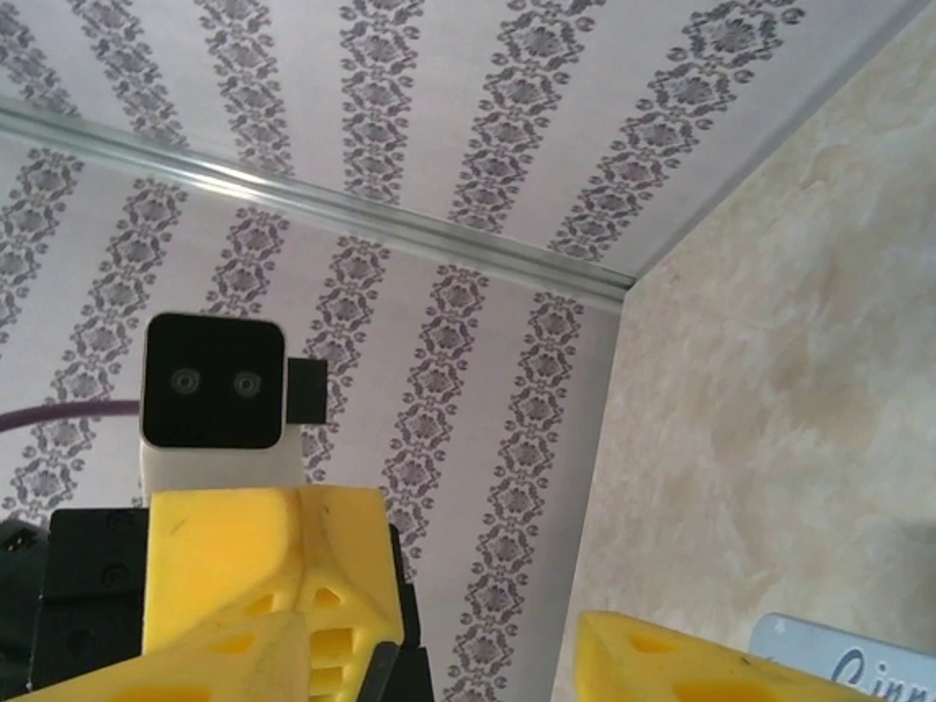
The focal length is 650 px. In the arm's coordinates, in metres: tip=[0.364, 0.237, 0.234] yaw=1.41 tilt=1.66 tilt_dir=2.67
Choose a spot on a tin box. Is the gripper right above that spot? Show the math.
Tin box: at (874, 675)
Going straight down, the gripper lands: right of the picture
Error right in the picture ~ -0.023 m
Error up in the picture ~ 0.096 m
Picture right, in the arm's axes = (cos(yaw), sin(yaw)) = (cos(1.41), sin(1.41)) = (0.160, 0.987)
Picture up, in the arm's axes = (-sin(yaw), cos(yaw)) = (-0.987, 0.160)
Move = error right * picture right + error up * picture up = -0.023 * (0.160, 0.987) + 0.096 * (-0.987, 0.160) = (-0.098, -0.007) m
Target = tip + move = (0.364, 0.237) + (-0.098, -0.007) = (0.266, 0.230) m
Length of the move = sqrt((-0.098)**2 + (-0.007)**2) = 0.098 m
Lined up (within 0.02 m)? 0.098 >= 0.02, so no
